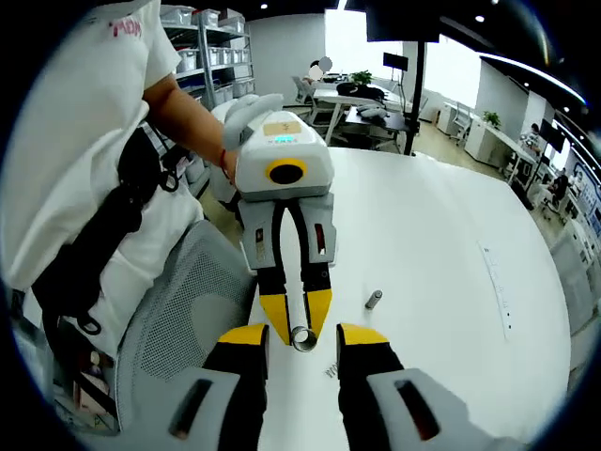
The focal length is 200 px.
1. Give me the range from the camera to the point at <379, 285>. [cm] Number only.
34.8
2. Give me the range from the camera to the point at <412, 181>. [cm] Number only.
57.2
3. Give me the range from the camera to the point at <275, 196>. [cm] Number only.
16.4
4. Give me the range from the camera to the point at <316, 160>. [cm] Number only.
12.5
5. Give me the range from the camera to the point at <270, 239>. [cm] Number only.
16.3
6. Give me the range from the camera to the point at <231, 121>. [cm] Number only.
12.0
